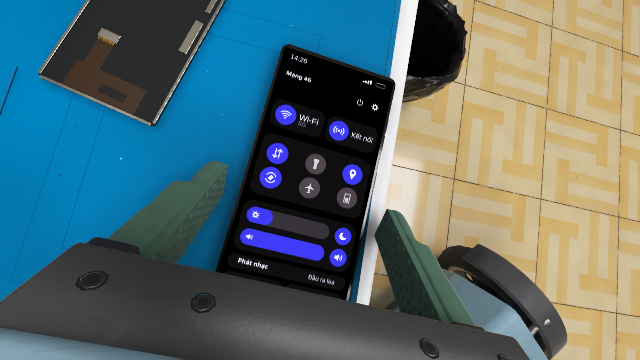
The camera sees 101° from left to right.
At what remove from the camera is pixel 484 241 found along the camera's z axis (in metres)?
1.022

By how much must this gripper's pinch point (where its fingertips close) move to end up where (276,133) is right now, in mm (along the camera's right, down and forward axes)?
(-18, -40, 7)

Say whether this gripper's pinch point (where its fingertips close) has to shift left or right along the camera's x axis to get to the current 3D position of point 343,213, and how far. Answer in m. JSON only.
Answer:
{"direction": "right", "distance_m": 0.022}

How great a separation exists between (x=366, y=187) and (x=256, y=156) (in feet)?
0.225

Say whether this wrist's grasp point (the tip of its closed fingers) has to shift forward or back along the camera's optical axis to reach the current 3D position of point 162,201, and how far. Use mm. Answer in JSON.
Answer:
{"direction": "back", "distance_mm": 55}

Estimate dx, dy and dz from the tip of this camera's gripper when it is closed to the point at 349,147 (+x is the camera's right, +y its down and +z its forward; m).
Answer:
(0.026, -0.033, 0.013)

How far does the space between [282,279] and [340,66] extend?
0.135 m

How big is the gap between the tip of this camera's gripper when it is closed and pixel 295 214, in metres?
0.010

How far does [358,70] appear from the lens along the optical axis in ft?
0.565

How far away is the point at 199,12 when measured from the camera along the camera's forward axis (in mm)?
166

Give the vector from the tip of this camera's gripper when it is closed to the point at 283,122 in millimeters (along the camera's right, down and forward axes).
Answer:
(-14, -47, 8)

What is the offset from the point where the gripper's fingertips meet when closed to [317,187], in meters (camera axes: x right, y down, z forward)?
(0.006, -0.008, 0.007)

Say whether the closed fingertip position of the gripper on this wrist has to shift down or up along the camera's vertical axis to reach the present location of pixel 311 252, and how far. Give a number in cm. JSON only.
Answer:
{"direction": "down", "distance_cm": 2.9}

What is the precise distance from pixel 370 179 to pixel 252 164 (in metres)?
0.072

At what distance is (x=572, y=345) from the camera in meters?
1.037

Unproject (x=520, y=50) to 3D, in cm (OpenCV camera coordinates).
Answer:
(87.0, -56.2, 115.7)

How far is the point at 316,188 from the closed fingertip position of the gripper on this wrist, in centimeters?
1.2

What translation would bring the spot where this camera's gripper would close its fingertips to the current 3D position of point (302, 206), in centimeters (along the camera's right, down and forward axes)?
(-0.2, 0.3, 0.4)

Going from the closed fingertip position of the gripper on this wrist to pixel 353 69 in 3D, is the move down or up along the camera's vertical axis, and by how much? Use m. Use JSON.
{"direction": "up", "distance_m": 0.084}

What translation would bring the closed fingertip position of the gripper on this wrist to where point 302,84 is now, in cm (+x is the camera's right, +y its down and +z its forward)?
(-0.3, -7.2, 1.3)
